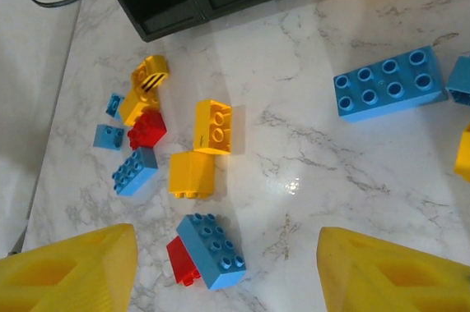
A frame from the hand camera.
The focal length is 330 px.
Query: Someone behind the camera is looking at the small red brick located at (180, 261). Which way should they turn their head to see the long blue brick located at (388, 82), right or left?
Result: right
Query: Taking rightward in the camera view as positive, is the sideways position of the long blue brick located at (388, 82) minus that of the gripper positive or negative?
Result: positive
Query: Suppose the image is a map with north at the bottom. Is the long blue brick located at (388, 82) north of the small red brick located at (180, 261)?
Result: no
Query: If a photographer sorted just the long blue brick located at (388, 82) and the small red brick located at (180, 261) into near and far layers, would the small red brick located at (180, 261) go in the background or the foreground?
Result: the background
